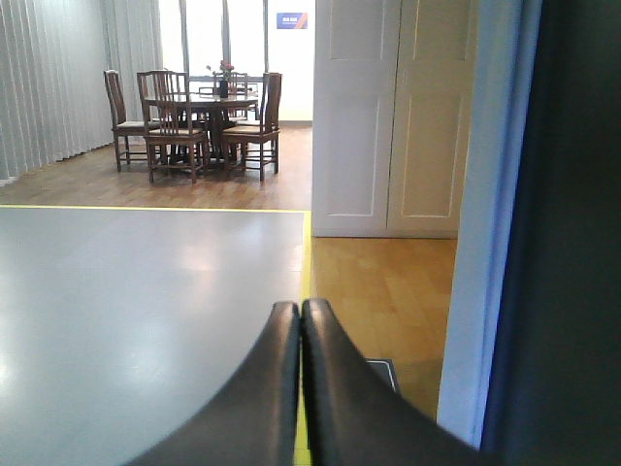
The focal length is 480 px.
What's the range from the camera to the spot at 430,374? (Unit: meters)
1.66m.
From the camera's point of view, is the spot at 317,215 or the spot at 78,321 farther away?
The spot at 317,215.
How far does the camera sit from the spot at 275,317? (Unit: meters)
0.10m.
Can you tell how far the spot at 286,292 is from the camera? (Unit: meters)
2.23m.
Compute the depth of the spot at 369,269 in camera coordinates. (Unit: meters)
2.49m.
